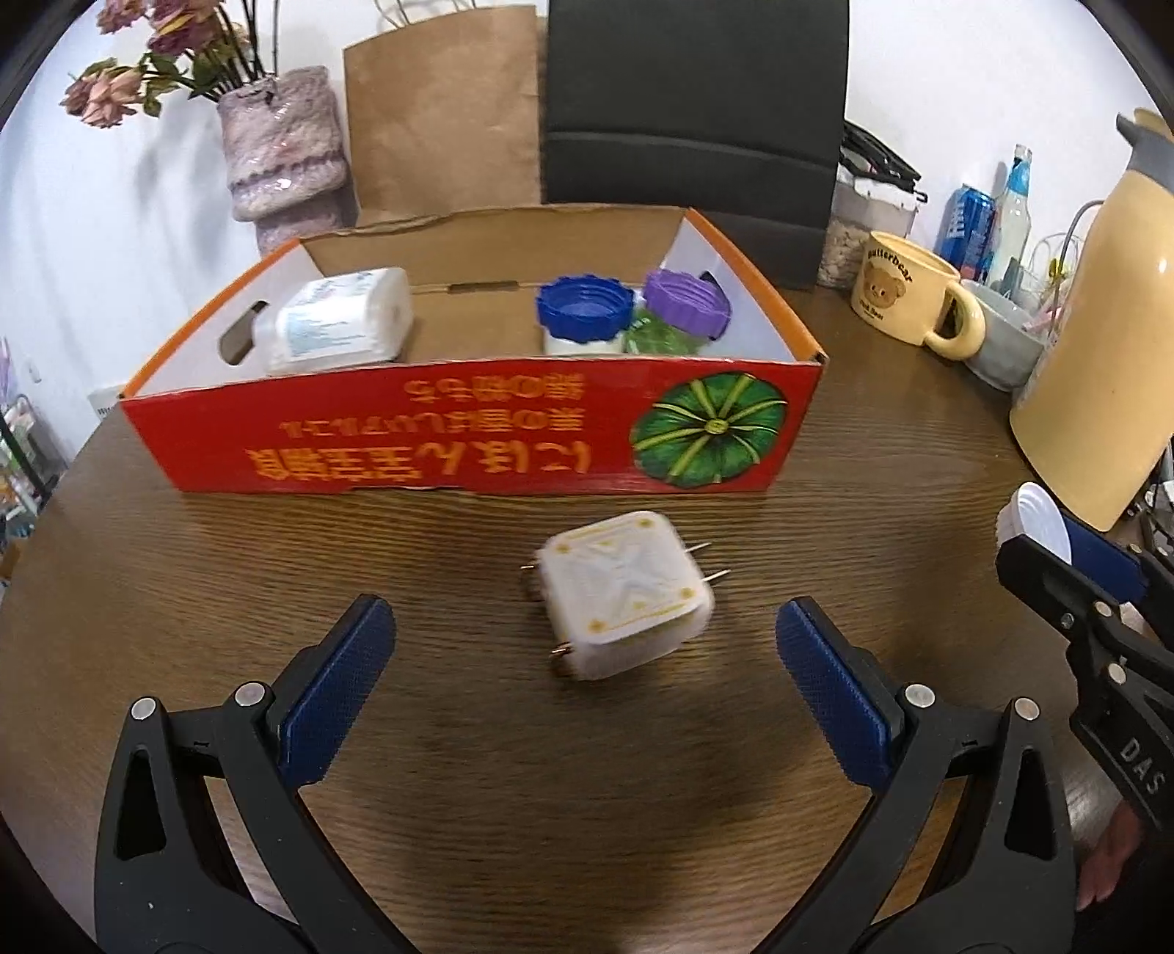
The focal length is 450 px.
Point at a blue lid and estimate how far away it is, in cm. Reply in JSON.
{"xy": [585, 305], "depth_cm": 23.0}
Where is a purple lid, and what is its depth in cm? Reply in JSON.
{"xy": [687, 301], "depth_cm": 21.6}
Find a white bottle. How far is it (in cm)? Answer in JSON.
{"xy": [342, 320], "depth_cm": 19.8}
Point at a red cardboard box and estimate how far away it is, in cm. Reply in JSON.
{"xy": [470, 434], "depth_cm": 16.0}
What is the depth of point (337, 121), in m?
0.317
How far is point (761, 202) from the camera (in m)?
0.319
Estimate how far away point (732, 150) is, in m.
0.290
